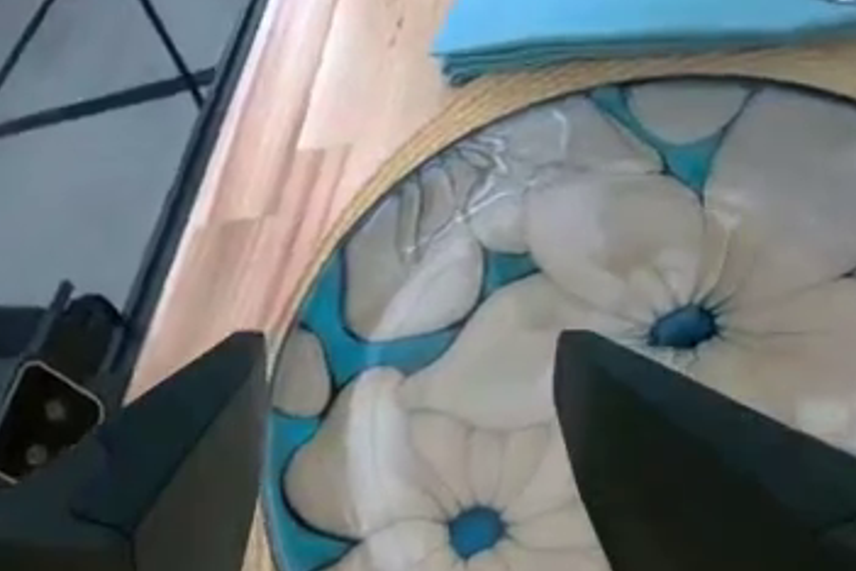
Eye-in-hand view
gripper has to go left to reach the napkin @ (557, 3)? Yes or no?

no

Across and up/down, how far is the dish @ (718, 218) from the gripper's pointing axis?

10.6 cm to the right; 2.6 cm down

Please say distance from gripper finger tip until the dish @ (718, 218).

around 16.9 cm

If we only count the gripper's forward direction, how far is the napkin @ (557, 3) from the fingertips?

around 24.1 cm

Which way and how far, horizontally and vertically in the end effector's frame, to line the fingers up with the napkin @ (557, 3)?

8.0 cm to the right; 2.7 cm up

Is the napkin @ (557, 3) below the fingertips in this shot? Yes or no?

no

